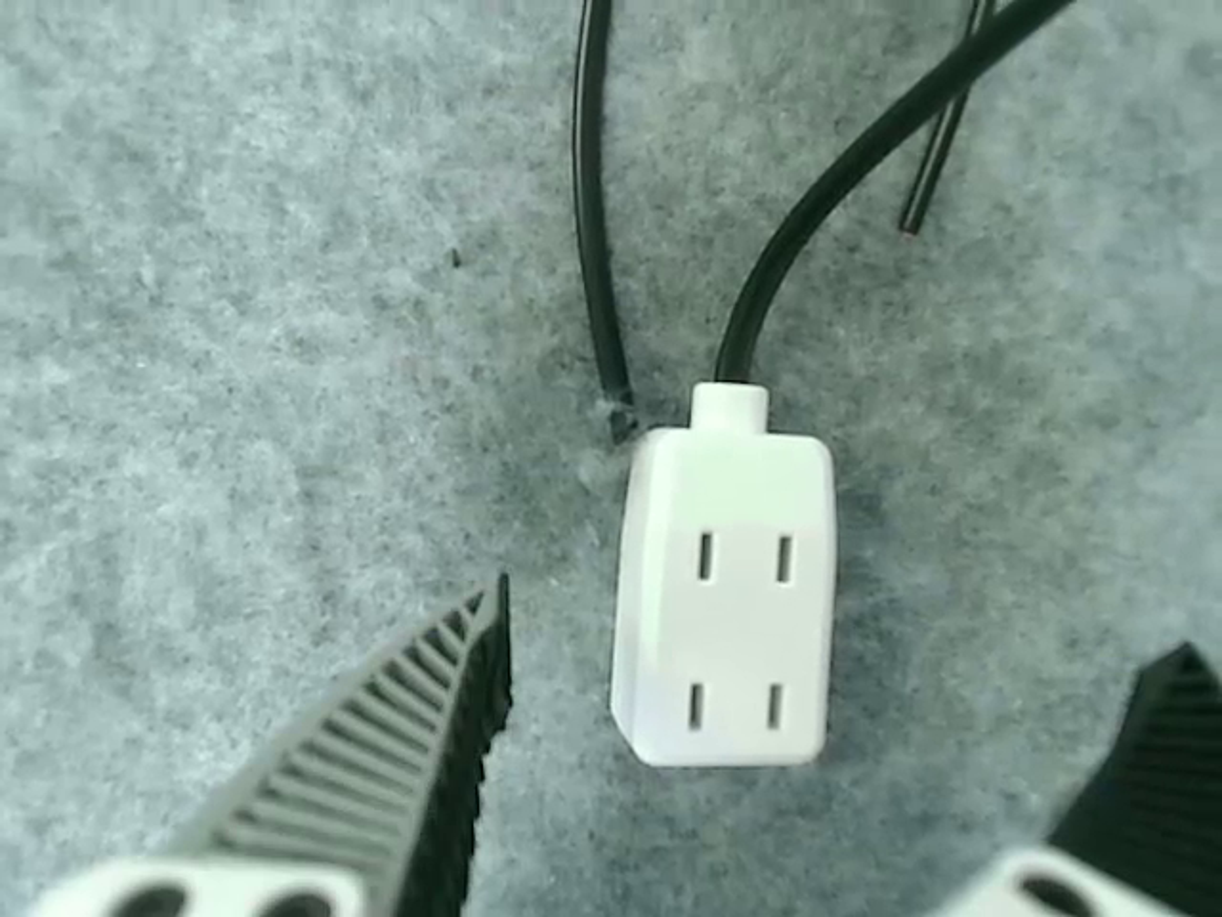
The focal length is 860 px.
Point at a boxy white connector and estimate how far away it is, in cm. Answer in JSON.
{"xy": [728, 543], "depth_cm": 12.2}
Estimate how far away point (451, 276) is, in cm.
13.4
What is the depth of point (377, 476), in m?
0.14
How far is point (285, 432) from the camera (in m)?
0.14
